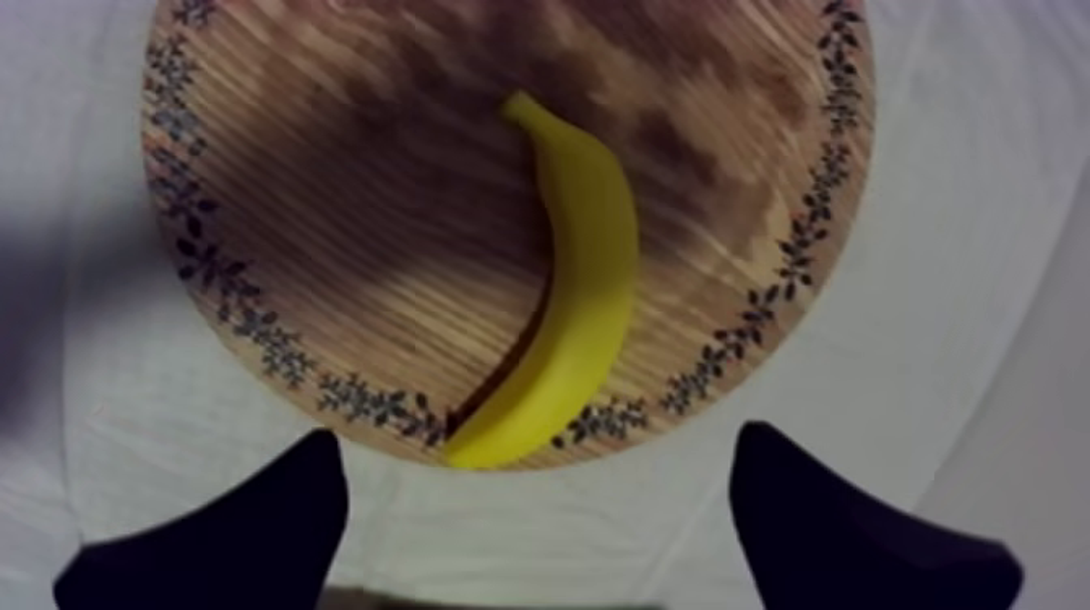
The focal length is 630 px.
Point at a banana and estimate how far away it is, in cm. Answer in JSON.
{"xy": [576, 294], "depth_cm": 22.6}
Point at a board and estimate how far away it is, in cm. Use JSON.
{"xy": [325, 211], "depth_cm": 22.3}
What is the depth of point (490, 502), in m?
0.299
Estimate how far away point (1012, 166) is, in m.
0.294
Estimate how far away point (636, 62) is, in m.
0.229
